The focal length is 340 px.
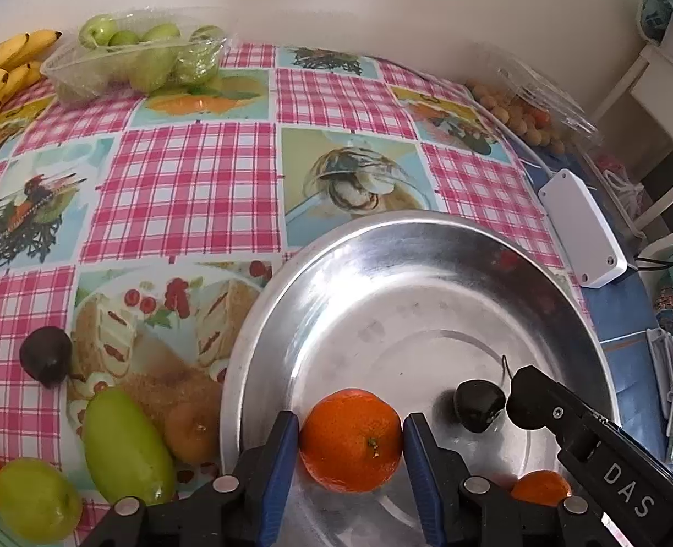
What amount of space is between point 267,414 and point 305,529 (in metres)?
0.054

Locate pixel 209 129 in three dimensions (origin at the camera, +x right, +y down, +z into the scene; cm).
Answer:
(-9.6, -11.5, 23.2)

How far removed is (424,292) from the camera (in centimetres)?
19.7

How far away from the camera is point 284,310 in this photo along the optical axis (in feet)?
0.468

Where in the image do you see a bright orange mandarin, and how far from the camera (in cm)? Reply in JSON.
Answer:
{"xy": [351, 441], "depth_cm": 10.0}

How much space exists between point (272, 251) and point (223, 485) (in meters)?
0.137

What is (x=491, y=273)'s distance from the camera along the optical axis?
0.203 metres

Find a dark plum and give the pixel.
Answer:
[45,357]

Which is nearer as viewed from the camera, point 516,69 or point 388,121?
point 388,121

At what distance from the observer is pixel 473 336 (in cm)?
19.2

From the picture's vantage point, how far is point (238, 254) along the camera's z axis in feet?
0.599

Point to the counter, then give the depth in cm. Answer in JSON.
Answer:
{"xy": [187, 181], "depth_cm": 20.2}

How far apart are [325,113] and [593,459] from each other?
0.293 metres

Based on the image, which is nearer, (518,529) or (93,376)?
(518,529)

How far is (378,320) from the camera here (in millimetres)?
181

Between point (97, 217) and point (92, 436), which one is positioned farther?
point (97, 217)

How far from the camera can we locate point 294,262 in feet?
0.489

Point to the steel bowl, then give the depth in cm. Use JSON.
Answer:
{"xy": [397, 252], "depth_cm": 18.7}

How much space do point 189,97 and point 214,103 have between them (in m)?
0.029

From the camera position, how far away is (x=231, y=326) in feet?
0.528

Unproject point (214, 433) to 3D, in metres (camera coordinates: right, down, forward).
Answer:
(-0.049, 0.061, 0.116)
